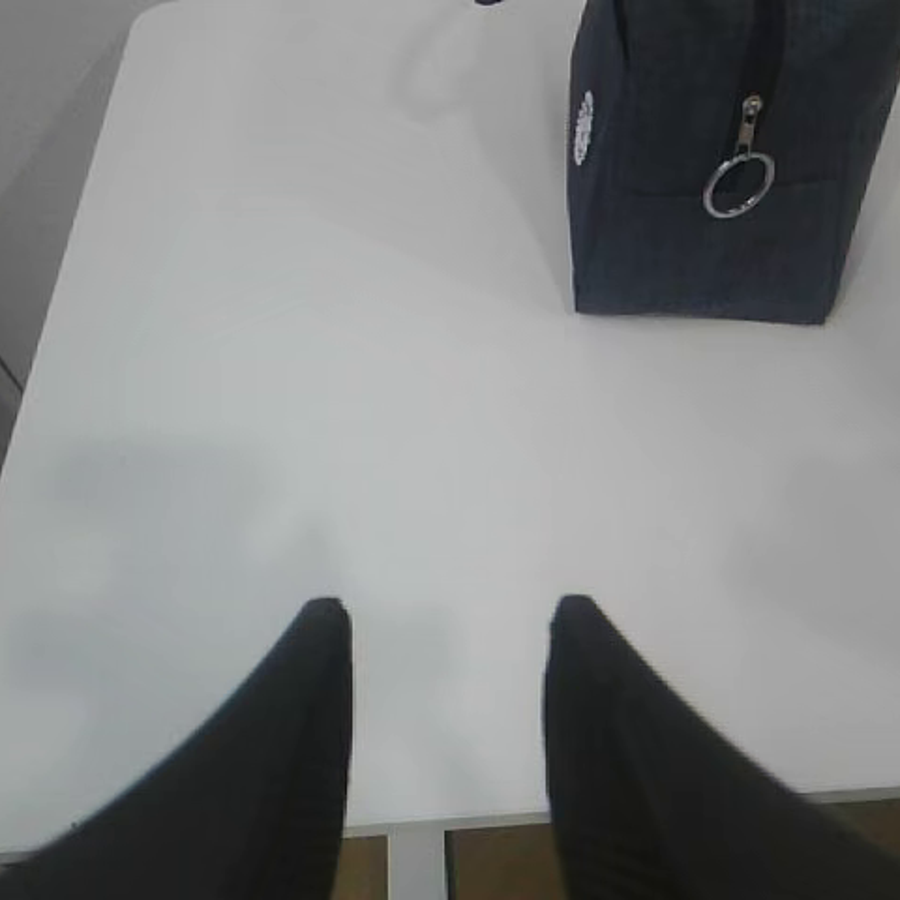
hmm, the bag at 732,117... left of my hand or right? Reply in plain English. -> In the photo, the bag at 732,117 is found to the right of the gripper.
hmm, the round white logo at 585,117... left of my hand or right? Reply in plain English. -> In the photo, the round white logo at 585,117 is found to the right of the gripper.
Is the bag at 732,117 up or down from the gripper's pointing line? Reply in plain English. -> For pointing at the bag at 732,117, the required vertical shift in gripper coordinates is up.
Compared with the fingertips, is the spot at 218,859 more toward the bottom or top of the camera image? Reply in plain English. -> The spot at 218,859 is nearer the bottom of the camera image than the fingertips.
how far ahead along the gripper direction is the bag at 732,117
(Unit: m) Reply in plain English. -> The forward distance from the fingertips along the approach axis to the bag at 732,117 is 0.286 metres.
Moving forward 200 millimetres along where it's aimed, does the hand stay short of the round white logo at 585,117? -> Yes.
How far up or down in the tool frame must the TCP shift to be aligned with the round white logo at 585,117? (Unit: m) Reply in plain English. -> In gripper coordinates, the vertical correction needed to align with the round white logo at 585,117 is 0.052 metres up.
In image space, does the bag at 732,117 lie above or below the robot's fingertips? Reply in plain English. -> The bag at 732,117 appears above the robot's fingertips in the camera image.
